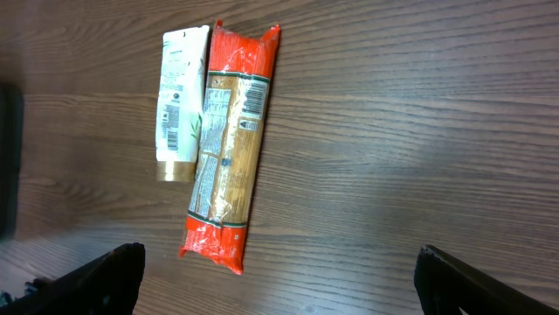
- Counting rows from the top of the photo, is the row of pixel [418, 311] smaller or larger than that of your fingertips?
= larger
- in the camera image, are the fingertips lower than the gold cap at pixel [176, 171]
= yes
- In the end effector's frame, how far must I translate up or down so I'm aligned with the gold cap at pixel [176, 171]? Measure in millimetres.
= down 96
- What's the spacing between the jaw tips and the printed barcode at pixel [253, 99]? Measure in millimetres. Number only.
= 261
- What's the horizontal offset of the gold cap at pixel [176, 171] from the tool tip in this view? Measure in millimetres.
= left 128
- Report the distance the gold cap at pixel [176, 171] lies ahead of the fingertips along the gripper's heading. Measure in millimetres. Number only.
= 245
